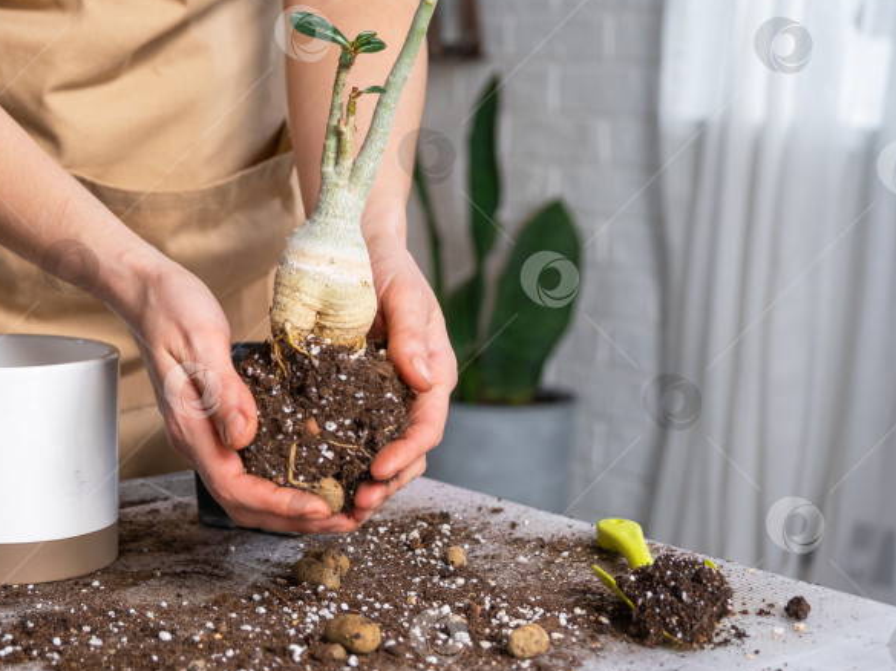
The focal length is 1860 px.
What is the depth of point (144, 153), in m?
1.352
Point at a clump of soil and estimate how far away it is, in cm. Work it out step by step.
Position in the image: (323, 417)
Edges: (242, 461), (398, 376)
Span in the image = sqrt((398 - 242)**2 + (461 - 376)**2) = 178 px
Physical span ~ 10.4 cm
Distance from the camera = focal length * physical span / span in the image = 1860 * 10.4 / 178 = 108.7 cm
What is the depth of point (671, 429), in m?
2.450
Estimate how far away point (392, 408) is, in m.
1.091
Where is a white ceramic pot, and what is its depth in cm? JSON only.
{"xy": [8, 449], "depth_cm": 106.4}
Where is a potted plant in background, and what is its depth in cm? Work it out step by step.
Position in the image: (509, 337)
Edges: (493, 77), (515, 500)
Span in the image = sqrt((515 - 493)**2 + (500 - 77)**2) = 424 px
Physical span ~ 57.8 cm
Distance from the camera = focal length * physical span / span in the image = 1860 * 57.8 / 424 = 253.6 cm
